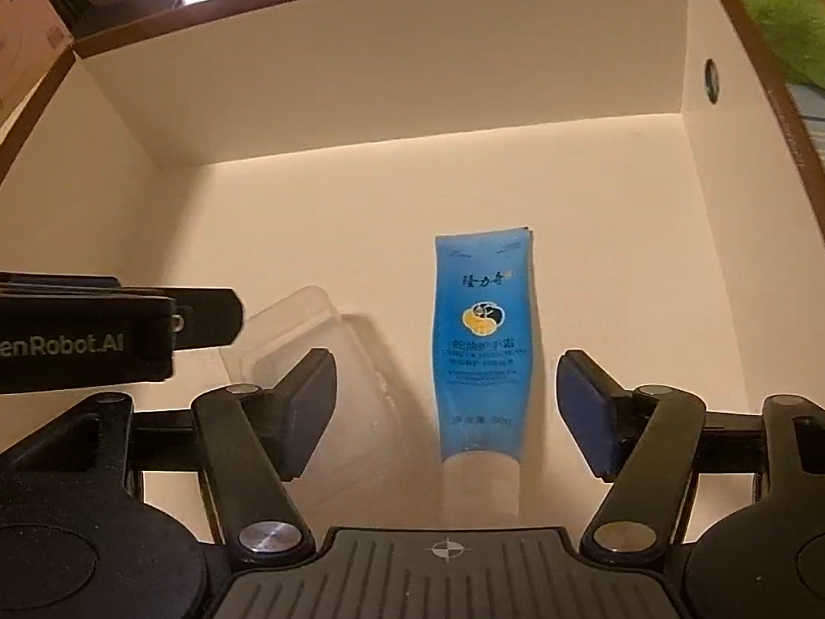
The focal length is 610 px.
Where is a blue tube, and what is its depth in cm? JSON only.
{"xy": [481, 349], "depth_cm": 25.2}
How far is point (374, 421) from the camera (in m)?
0.247
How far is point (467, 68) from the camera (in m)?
0.306
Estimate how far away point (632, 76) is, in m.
0.302
